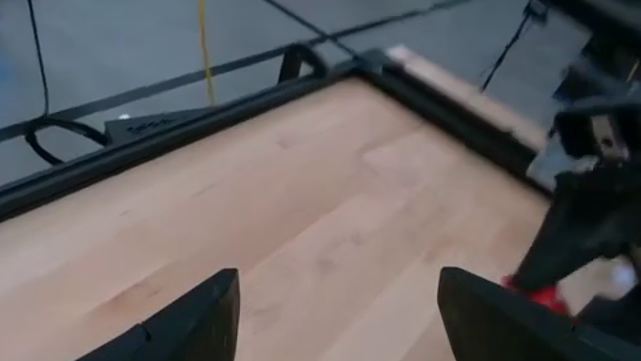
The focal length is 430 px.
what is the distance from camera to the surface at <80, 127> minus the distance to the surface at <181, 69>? about -0.77 meters
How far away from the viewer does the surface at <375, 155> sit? about 0.54 meters
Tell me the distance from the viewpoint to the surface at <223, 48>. about 2.37 meters
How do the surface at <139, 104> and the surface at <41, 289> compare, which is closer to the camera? the surface at <41, 289>
